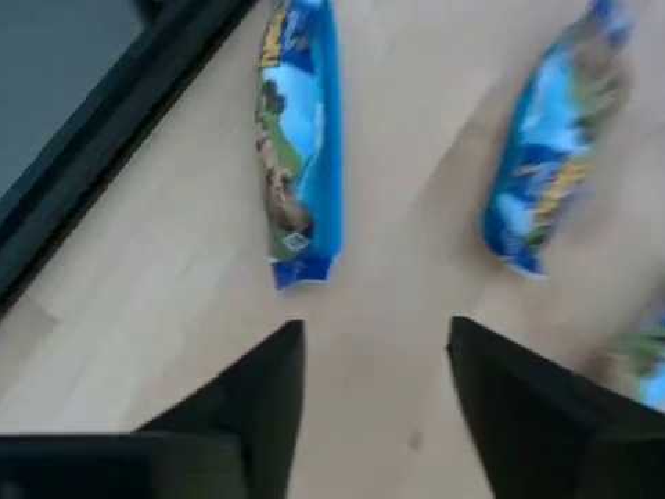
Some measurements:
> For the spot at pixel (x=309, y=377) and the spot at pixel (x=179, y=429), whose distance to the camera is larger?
the spot at pixel (x=309, y=377)
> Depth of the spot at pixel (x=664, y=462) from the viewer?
1.8 inches
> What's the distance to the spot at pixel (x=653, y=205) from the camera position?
8.8 inches
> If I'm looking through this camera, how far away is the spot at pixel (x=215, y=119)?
8.5 inches
